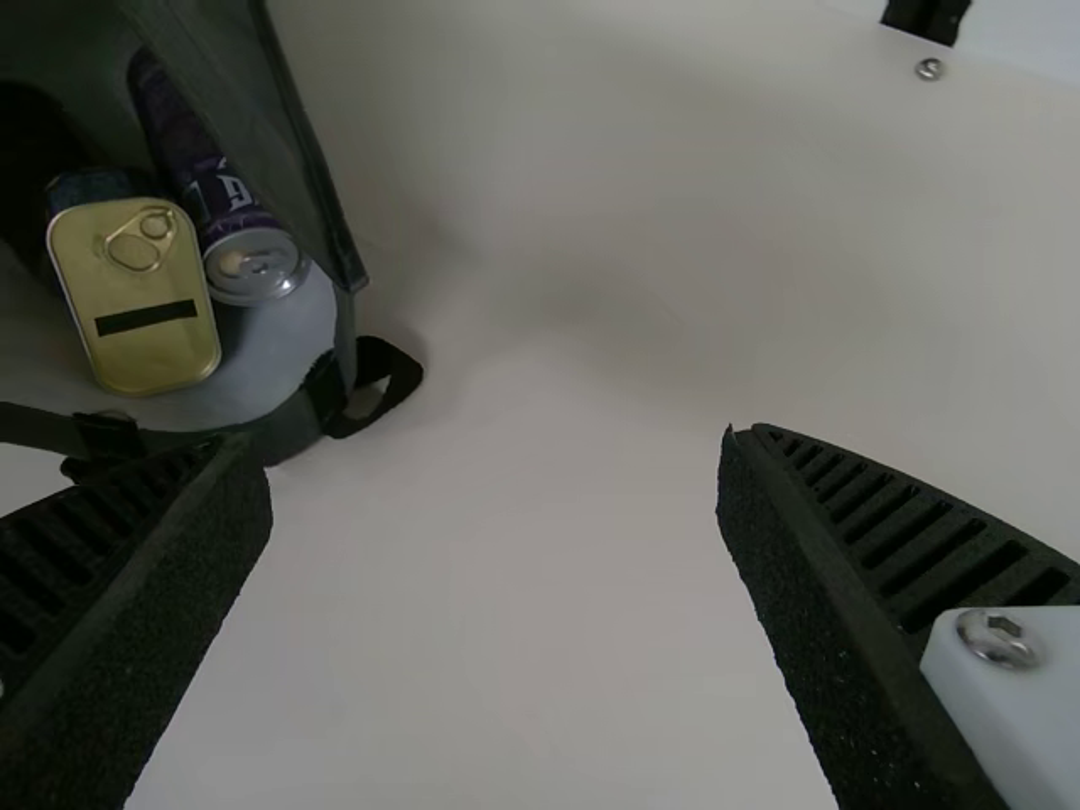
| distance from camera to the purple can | 33.4 cm. |
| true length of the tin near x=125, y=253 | 10.5 cm. |
